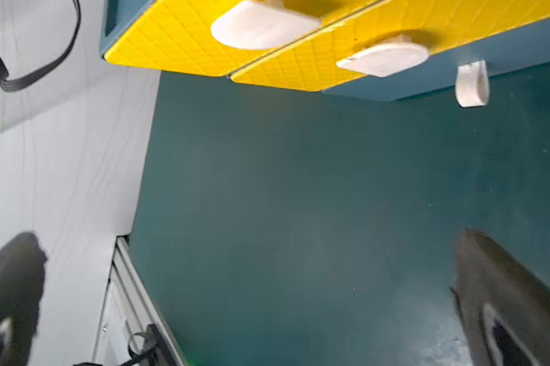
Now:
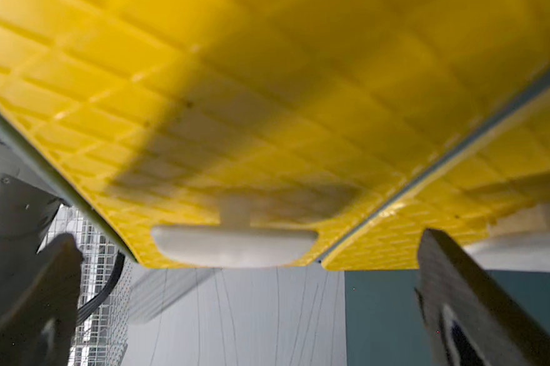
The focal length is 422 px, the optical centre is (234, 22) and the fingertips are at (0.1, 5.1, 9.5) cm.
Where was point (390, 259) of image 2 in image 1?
[293, 69]
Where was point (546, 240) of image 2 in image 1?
[403, 48]
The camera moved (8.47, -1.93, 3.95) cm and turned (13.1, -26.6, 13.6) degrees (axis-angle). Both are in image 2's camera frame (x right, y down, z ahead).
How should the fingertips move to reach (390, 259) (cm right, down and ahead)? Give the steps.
Same point in image 1: (293, 69)
Lens distortion: small
Corrected for the turn = (293, 69) rotated by (-13.1, 26.6, -13.6) degrees = (561, 146)
Shift in x = 561 − 390 = 171 px
Pixels from centre = 561 − 234 = 327 px
Depth = (focal length × move right − pixels from centre × move ahead) ÷ shift = (422 × 8.47 − 327 × 3.95) ÷ 171 = (3574.34 − 1291.65) ÷ 171 = 2282.69 ÷ 171 = 13.3 cm
Right of the camera ≈ 4.9 cm
Down from the camera ≈ 7.0 cm
From the fingertips = (right, down, depth) − fingertips = (4.9, 7.0, 13.3) − (0.1, 5.1, 9.5) = (4.8, 1.9, 3.8) cm
Between the fingers? no
